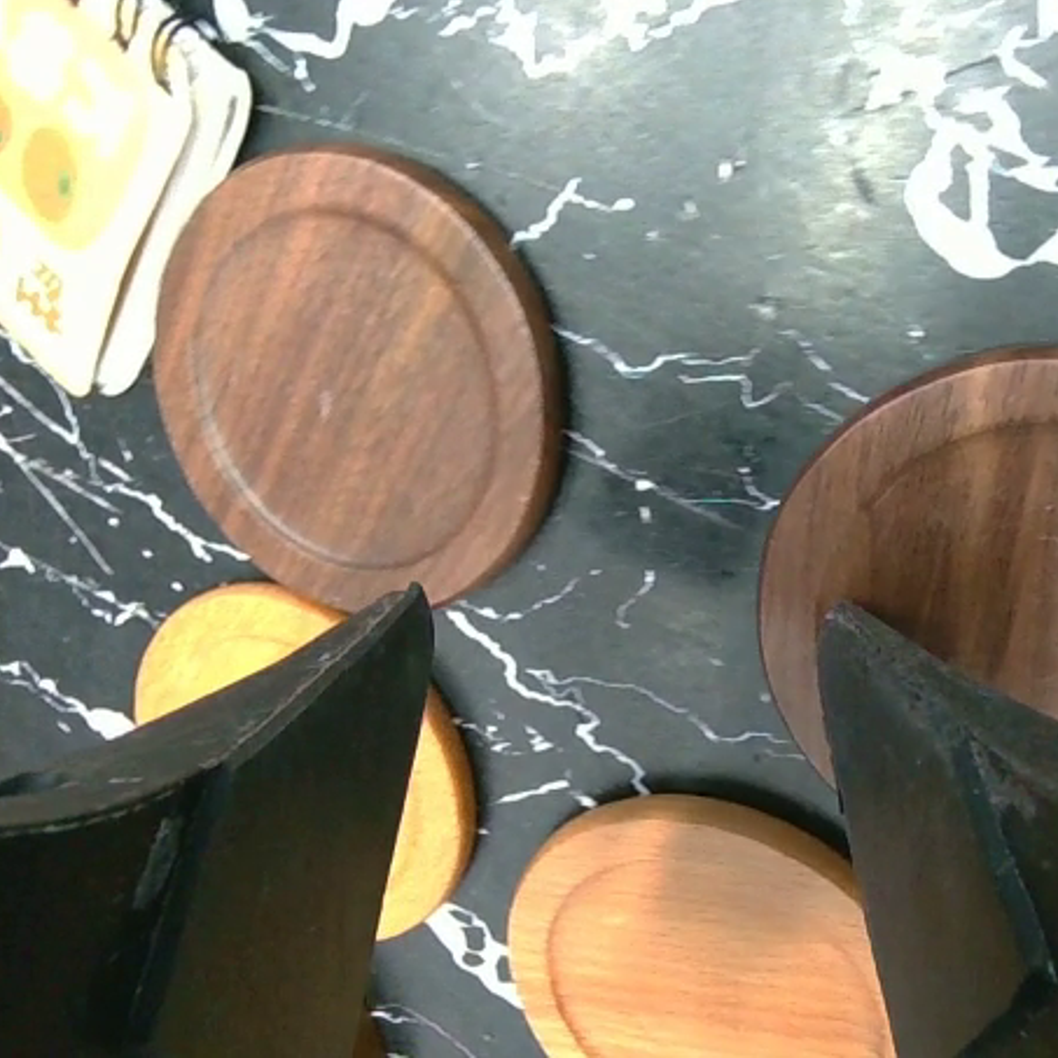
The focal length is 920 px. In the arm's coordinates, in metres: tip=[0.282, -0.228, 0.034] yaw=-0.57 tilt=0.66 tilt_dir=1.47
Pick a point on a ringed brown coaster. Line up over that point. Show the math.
Ringed brown coaster: pixel (358, 363)
Where the gripper would land: (656, 578)
Error right in the image ≈ -0.057 m
Error up in the image ≈ 0.037 m
Image right, in the arm's axes = (cos(yaw), sin(yaw)) = (cos(-0.57), sin(-0.57)) = (0.842, -0.540)
Image up, in the arm's axes = (-sin(yaw), cos(yaw)) = (0.540, 0.842)
Move = error right · image right + error up · image up = -0.057 · (0.842, -0.540) + 0.037 · (0.540, 0.842) = (-0.028, 0.062) m
New position = tip + move = (0.282, -0.228) + (-0.028, 0.062) = (0.254, -0.166) m
Length of the move = √((-0.028)² + 0.062²) = 0.068 m
Lined up before moving (within 0.02 m)? 0.068 ≥ 0.02, so no
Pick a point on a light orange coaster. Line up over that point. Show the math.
Light orange coaster: pixel (685, 928)
Where the gripper would land: (656, 578)
Error right in the image ≈ 0.008 m
Error up in the image ≈ -0.071 m
Image right, in the arm's axes = (cos(yaw), sin(yaw)) = (cos(-0.57), sin(-0.57)) = (0.842, -0.540)
Image up, in the arm's axes = (-sin(yaw), cos(yaw)) = (0.540, 0.842)
Move = error right · image right + error up · image up = 0.008 · (0.842, -0.540) + (-0.071) · (0.540, 0.842) = (-0.032, -0.064) m
New position = tip + move = (0.282, -0.228) + (-0.032, -0.064) = (0.250, -0.292) m
Length of the move = √((-0.032)² + (-0.064)²) = 0.072 m
Lined up before moving (within 0.02 m)? 0.072 ≥ 0.02, so no
